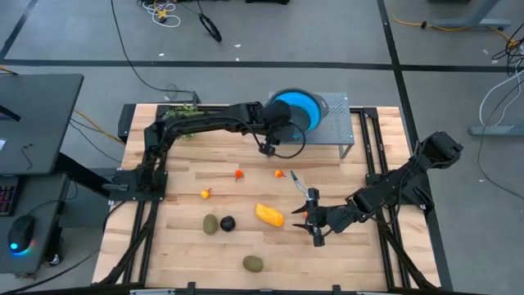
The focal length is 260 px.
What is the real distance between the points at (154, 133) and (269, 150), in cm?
35.4
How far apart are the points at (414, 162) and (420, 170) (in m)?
0.022
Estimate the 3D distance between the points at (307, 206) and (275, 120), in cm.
31.0
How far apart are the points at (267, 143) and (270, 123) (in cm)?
13.9
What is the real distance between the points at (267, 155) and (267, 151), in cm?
1.4
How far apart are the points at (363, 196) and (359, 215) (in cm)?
5.4
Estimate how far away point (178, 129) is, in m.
0.680
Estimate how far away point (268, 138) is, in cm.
86.7
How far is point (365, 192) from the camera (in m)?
0.746
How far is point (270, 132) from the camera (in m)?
0.810
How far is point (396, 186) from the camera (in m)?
0.701
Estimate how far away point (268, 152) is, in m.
0.859
